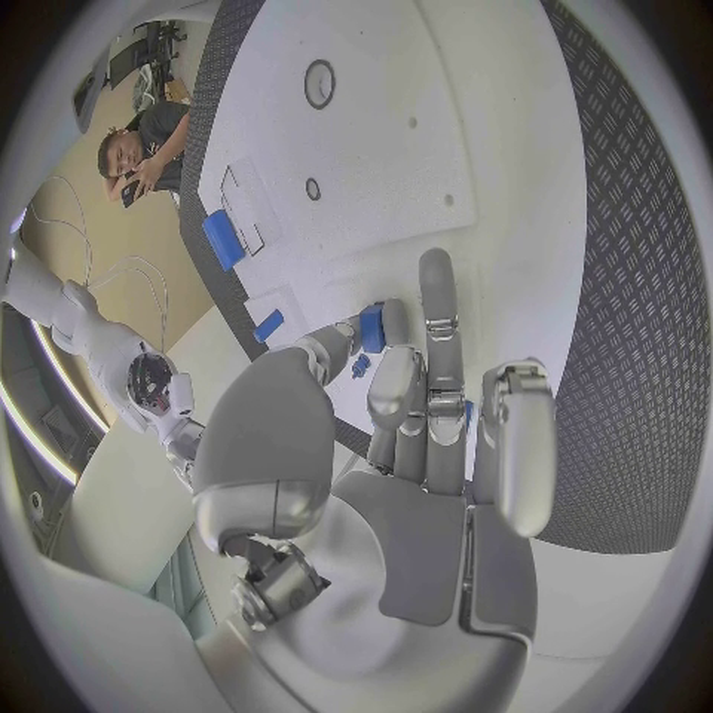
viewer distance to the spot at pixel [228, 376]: 53.7 inches.
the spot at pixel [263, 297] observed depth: 9.2 inches.
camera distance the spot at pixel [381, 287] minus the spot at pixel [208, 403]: -43.4 inches.
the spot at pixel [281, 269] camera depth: 7.4 inches.
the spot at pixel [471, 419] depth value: 5.7 inches.
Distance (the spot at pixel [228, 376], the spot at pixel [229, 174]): 61.4 inches.
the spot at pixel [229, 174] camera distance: 4.7 inches.
